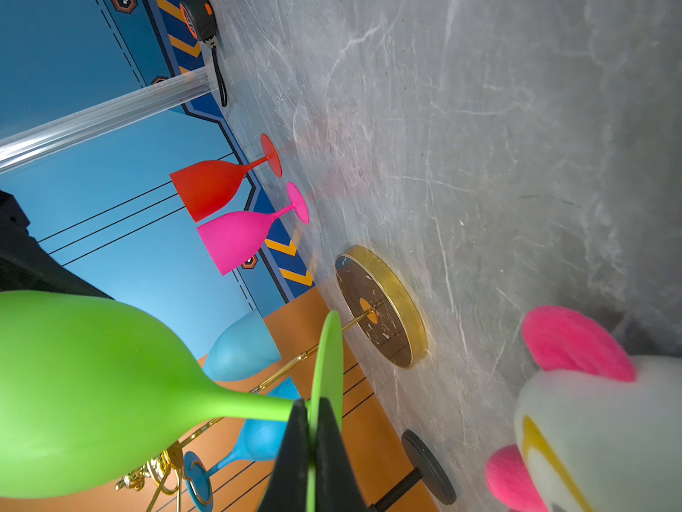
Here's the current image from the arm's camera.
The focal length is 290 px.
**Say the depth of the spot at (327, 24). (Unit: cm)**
21.7

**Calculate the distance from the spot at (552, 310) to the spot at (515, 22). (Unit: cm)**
11.0

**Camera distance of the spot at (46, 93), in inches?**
21.3

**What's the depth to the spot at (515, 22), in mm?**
123

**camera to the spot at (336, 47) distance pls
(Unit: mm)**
222

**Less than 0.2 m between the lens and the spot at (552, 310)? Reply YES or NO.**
YES

